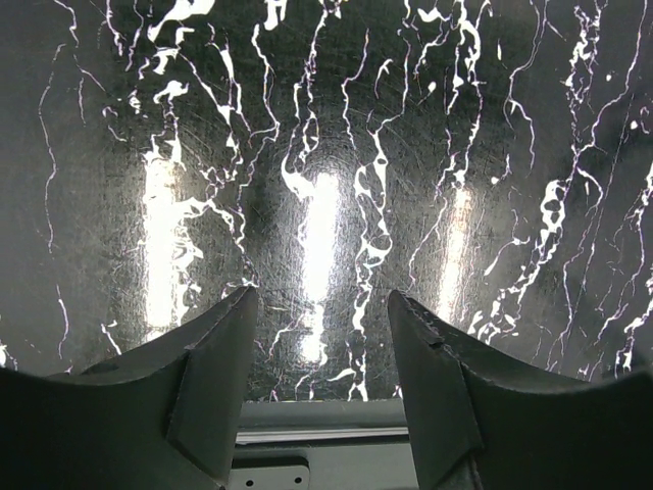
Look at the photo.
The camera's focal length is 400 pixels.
(1) Compute the depth of the surface at (554, 333) in camera coordinates. (in mm) Tell me briefly.
Solution: The camera is 366mm from the surface at (554, 333).
(2) In this picture, how far from the camera is the surface at (463, 176), in mm? Tell me briefly.
Solution: About 312mm from the camera.
(3) Say which is more distant from the camera: the surface at (221, 194) or the surface at (622, 296). Tell me briefly.
Solution: It would be the surface at (622, 296).
(4) Which one is closer up, the surface at (158, 422) or the surface at (72, 80)? Tell me briefly.
Solution: The surface at (158, 422) sits closer.
(5) Depth estimate for the surface at (613, 206), please. (in mm) Tell me briefly.
Solution: The surface at (613, 206) sits about 349mm away.
